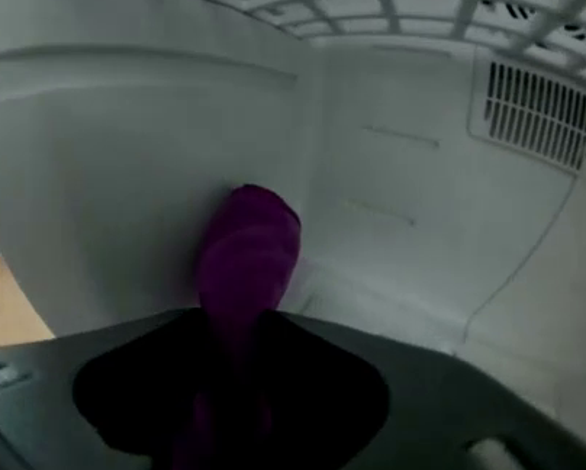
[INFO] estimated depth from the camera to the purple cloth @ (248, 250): 10.7 cm
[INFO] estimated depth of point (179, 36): 5.6 cm
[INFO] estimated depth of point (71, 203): 5.1 cm
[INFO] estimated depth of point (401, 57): 11.7 cm
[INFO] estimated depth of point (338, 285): 19.2 cm
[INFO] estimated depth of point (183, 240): 10.5 cm
